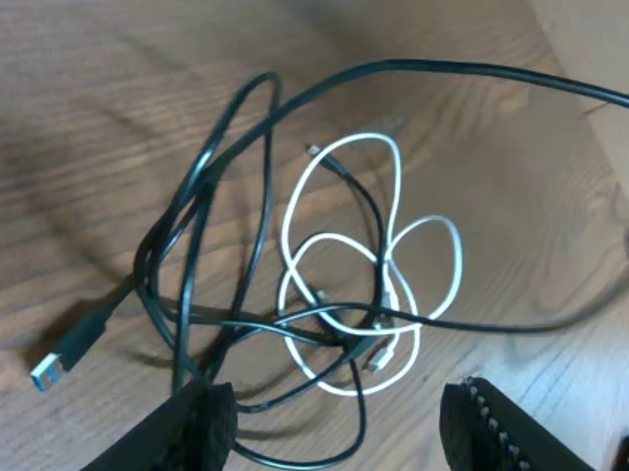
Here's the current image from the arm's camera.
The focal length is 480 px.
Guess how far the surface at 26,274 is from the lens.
9.1 inches
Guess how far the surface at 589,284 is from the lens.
22.8 inches
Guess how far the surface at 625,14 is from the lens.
26.0 inches
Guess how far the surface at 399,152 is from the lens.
16.7 inches
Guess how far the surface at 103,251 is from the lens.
10.0 inches
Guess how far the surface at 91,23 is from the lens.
11.3 inches
